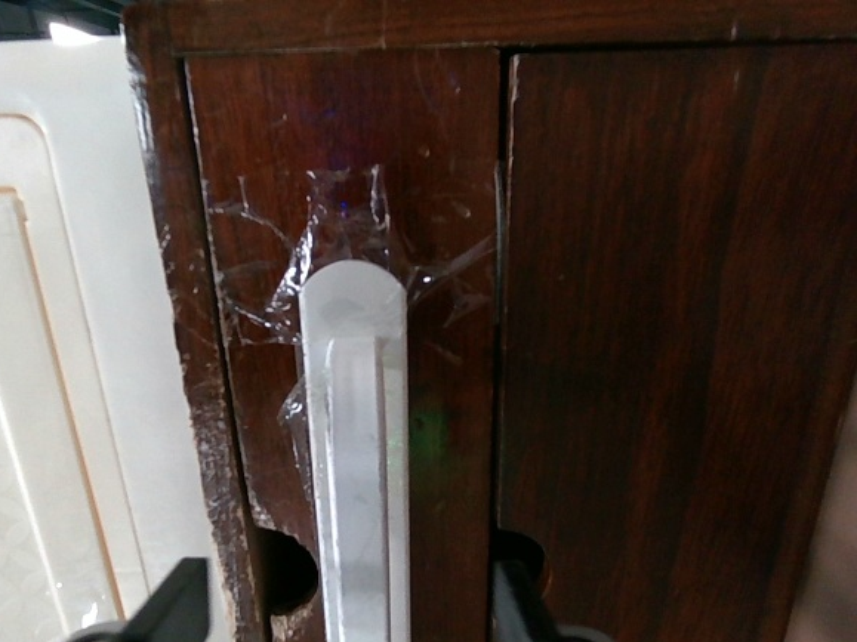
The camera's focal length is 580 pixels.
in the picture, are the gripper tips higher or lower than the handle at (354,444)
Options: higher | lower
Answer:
lower
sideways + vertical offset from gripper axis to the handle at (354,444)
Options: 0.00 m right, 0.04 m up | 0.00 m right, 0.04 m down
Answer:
0.00 m right, 0.04 m up
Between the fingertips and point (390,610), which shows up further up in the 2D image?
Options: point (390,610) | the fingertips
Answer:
the fingertips
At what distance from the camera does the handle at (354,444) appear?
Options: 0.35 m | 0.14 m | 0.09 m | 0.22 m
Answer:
0.14 m
